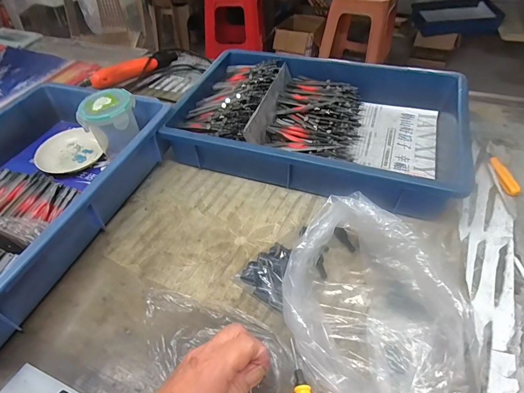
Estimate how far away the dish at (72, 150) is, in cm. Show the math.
Edge pixels: (37, 168), (94, 137)
Physical size parallel to the image plane ≈ 11.4 cm
Size in pixels = sqrt((94 - 37)^2 + (168 - 137)^2) = 65 px
Focal length ≈ 320 px
Depth = focal length * physical size / size in pixels = 320 * 11.4 / 65 = 56.1 cm
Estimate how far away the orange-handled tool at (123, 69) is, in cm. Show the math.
Edge pixels: (81, 85), (177, 55)
Physical size parallel to the image plane ≈ 23.5 cm
Size in pixels = sqrt((177 - 81)^2 + (85 - 55)^2) = 101 px
Depth = focal length * physical size / size in pixels = 320 * 23.5 / 101 = 74.5 cm
